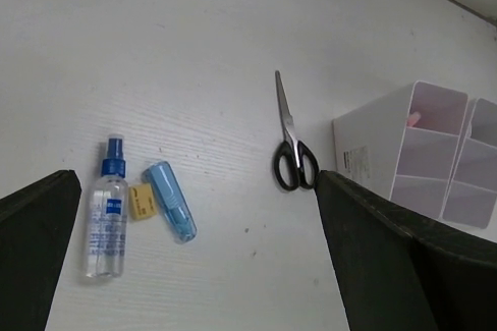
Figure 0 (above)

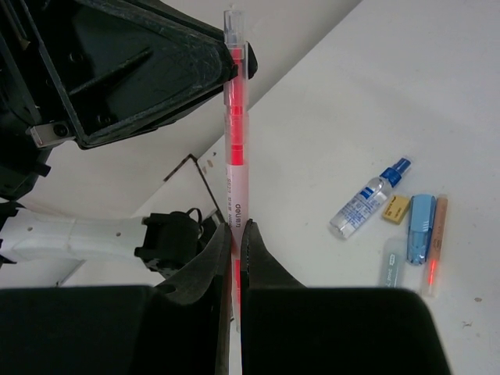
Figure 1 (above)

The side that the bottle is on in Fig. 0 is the left.
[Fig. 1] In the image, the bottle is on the right.
